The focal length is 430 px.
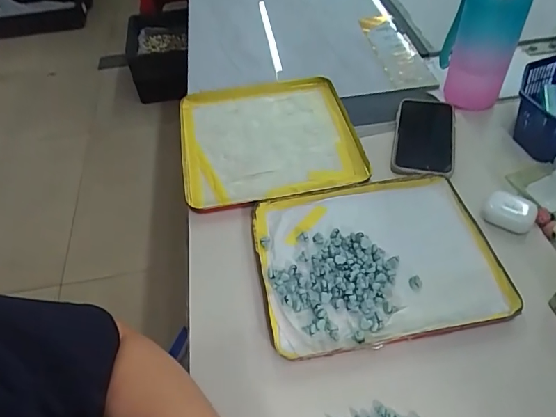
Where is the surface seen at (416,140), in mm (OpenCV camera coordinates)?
(191, -93, 599)

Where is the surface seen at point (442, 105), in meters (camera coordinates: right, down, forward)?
(0.250, -0.156, 0.658)

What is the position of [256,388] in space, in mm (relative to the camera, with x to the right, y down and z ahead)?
(-20, 165, 397)

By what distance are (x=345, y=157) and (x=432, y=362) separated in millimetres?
293

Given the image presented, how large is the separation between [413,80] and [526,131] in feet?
0.704

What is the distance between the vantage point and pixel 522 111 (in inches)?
23.84

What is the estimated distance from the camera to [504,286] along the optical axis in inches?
17.43

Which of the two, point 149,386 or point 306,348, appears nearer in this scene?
point 149,386

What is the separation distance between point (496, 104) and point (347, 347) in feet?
1.570

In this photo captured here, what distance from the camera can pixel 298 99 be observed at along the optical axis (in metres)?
0.694

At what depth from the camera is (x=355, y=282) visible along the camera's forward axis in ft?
1.483

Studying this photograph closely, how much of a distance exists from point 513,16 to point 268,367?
54.7 centimetres

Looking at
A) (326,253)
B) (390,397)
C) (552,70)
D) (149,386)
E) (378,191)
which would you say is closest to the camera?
(149,386)

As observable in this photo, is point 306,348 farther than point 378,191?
No

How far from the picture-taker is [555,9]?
0.770 meters

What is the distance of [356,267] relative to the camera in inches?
18.26

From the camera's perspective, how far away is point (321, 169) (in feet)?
1.958

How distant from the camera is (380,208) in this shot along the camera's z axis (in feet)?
1.734

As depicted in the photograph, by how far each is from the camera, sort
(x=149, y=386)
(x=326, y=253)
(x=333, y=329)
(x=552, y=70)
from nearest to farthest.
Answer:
(x=149, y=386) → (x=333, y=329) → (x=326, y=253) → (x=552, y=70)

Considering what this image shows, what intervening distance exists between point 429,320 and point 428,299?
0.99 inches

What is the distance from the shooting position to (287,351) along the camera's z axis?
1.350 ft

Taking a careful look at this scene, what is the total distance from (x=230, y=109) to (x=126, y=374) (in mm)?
460

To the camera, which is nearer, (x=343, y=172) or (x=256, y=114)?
(x=343, y=172)
